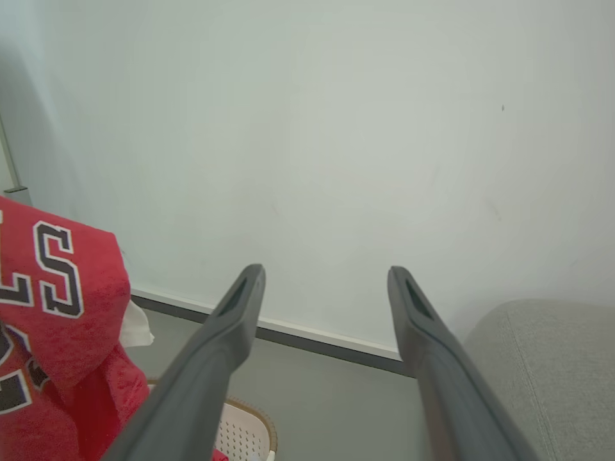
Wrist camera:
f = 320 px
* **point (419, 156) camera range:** 552 mm
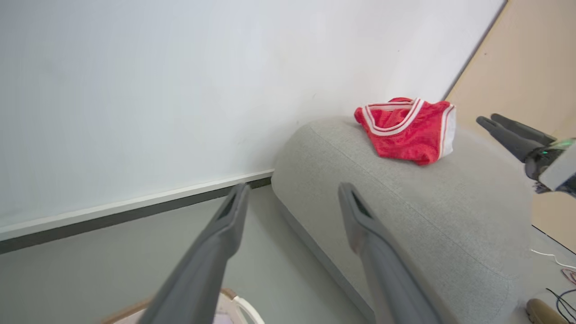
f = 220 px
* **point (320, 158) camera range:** 508 mm
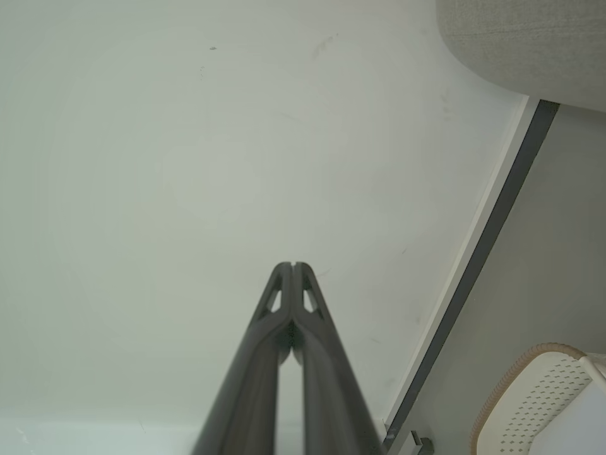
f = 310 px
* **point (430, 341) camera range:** 796 mm
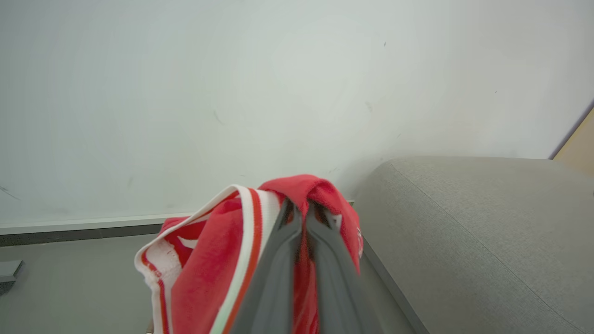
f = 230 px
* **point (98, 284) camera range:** 518 mm
